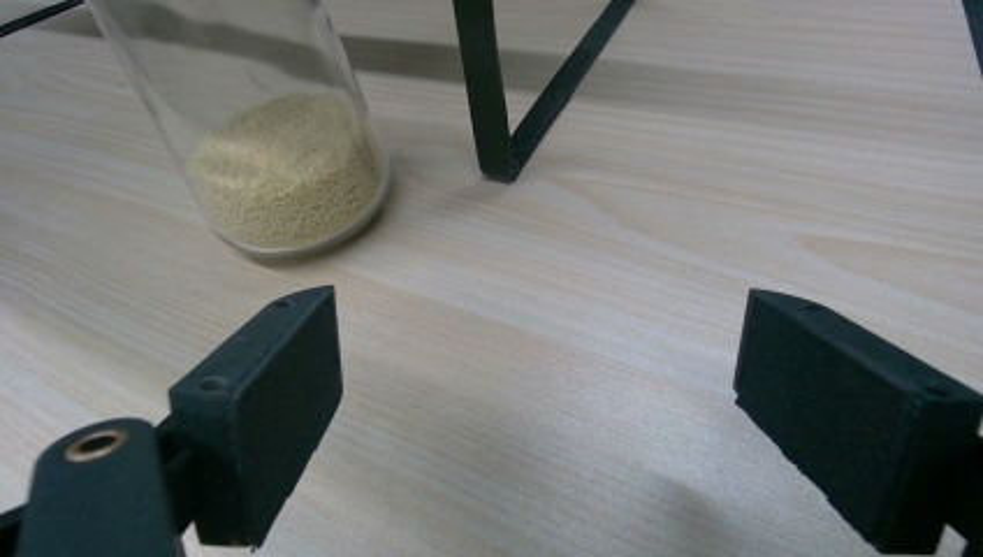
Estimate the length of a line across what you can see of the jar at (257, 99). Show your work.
Actual size ≈ 4.4 cm
Endpoints: (168, 144), (345, 56)
Size in pixels = √((345 − 168)² + (144 − 56)²) = 198 px
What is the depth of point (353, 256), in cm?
13.1
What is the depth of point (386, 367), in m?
0.106
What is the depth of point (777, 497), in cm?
8.1
